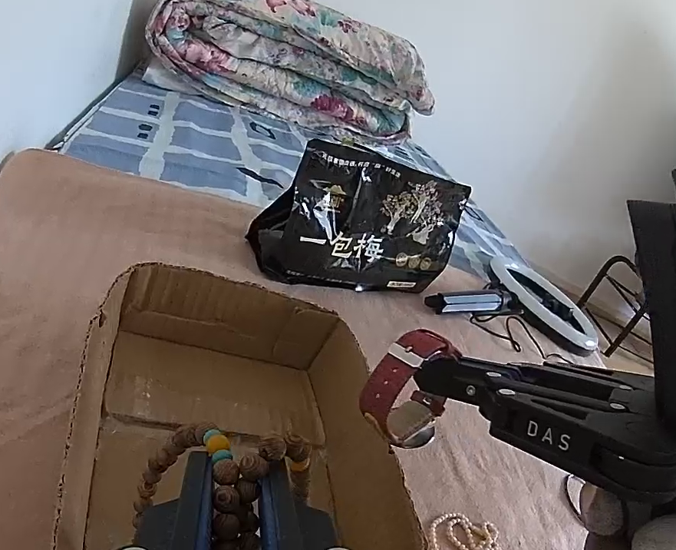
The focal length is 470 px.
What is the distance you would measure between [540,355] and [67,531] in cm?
65.0

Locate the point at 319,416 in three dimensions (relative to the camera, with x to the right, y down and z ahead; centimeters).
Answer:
(-1.2, 10.3, 33.5)

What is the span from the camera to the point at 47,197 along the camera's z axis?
0.415m

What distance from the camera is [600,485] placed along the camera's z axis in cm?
13.7

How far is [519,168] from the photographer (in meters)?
1.933

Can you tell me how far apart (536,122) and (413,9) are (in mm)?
701

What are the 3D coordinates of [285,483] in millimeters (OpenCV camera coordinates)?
(-11, 46, 97)

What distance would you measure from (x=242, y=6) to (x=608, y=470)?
1090 mm

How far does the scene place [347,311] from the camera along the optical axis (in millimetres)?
495

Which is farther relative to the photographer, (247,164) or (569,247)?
(569,247)

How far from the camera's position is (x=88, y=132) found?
653 millimetres

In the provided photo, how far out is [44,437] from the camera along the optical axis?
223 millimetres

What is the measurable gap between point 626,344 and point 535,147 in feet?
3.662

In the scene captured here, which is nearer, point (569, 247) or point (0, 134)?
point (0, 134)

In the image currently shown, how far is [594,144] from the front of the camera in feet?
6.288

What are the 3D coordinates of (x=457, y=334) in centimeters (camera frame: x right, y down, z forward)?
(14.8, 6.8, 56.7)

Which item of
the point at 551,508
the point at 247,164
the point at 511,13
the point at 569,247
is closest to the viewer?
the point at 551,508

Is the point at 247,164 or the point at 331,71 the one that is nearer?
the point at 247,164

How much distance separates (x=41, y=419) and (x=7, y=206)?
0.837 ft

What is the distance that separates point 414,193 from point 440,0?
4.518 ft

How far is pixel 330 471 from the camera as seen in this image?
0.300 m

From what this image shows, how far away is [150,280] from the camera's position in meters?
0.304

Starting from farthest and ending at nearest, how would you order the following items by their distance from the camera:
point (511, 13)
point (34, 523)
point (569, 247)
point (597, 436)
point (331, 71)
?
point (569, 247), point (511, 13), point (331, 71), point (34, 523), point (597, 436)
